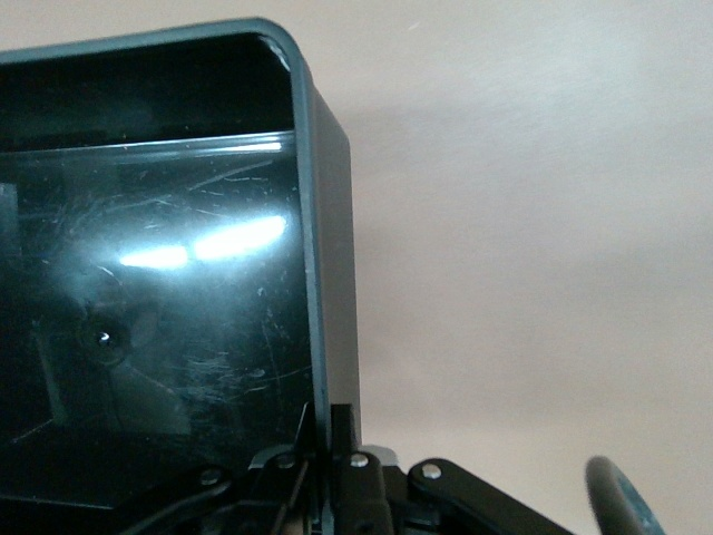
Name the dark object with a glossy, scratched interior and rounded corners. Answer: a black plastic bin or tray
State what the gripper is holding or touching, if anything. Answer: the side wall of the dark container
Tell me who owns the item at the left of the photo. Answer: I can't tell who owns it from the photo.
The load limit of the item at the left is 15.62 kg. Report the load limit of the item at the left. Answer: 15.62 kg
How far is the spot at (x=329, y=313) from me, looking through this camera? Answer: Approx. 13 centimeters.
